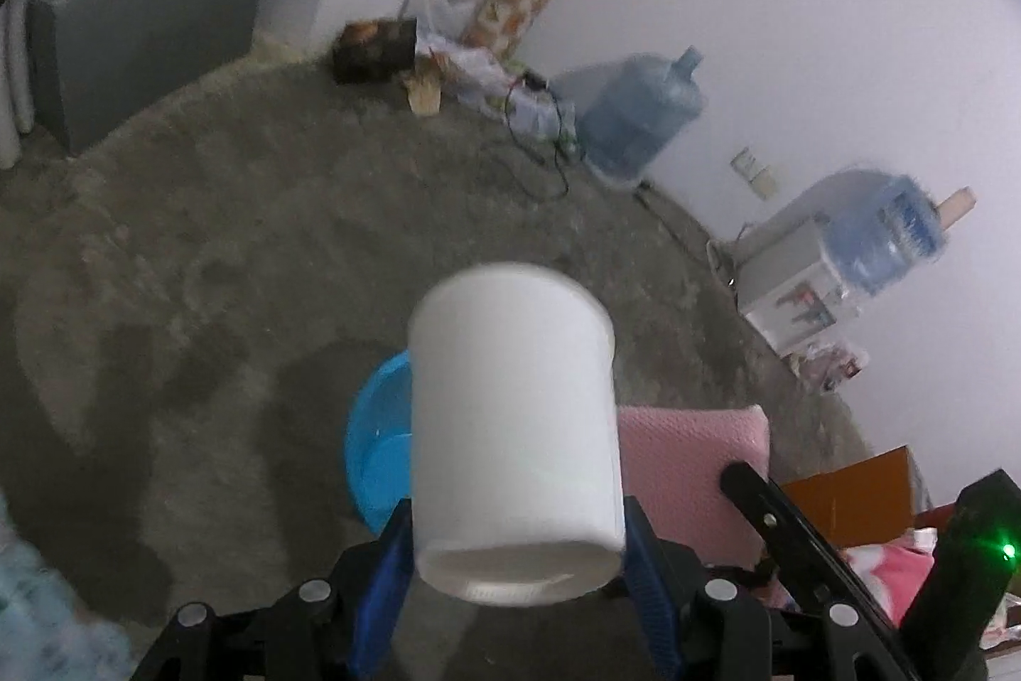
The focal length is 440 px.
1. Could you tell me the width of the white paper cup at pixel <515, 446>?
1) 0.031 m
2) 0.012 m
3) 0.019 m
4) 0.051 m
4
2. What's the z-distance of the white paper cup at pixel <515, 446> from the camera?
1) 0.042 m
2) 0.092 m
2
